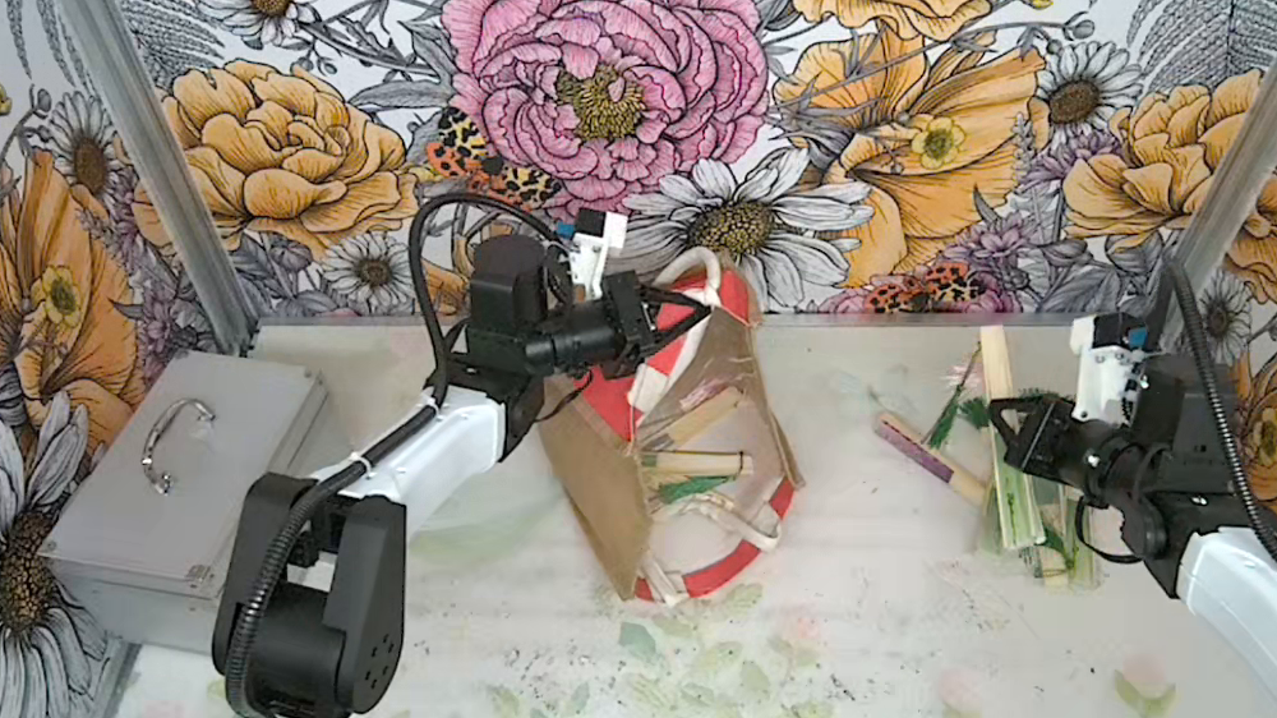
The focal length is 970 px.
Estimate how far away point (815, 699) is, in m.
0.92
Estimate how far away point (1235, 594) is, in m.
0.58
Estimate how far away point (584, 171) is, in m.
1.10
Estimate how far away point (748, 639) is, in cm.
95.3
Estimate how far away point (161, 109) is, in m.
1.03
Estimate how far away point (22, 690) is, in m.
0.86
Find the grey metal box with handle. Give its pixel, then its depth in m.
(142, 543), 0.859 m
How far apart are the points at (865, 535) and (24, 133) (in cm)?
89.1
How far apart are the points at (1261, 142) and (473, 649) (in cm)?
98.6
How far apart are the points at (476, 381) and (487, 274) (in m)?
0.08
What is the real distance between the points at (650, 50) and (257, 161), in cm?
45.9
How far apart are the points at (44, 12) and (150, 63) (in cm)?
11.2
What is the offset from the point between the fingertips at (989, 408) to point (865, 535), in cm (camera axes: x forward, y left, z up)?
16.0, 8.0, -13.7
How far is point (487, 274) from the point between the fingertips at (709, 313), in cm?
22.6
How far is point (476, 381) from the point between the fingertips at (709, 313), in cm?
23.8
